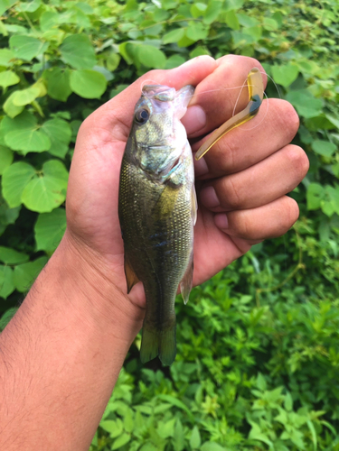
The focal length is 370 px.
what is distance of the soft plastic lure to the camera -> About 7.6 in.
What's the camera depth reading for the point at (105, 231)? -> About 8.9 in.
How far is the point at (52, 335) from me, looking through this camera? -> About 8.1 in.
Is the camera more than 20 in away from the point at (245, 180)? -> No.
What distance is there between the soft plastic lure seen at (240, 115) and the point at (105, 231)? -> About 4.0 in.
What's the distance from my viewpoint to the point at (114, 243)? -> About 9.0 in.
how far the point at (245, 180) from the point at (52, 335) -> About 5.6 in.
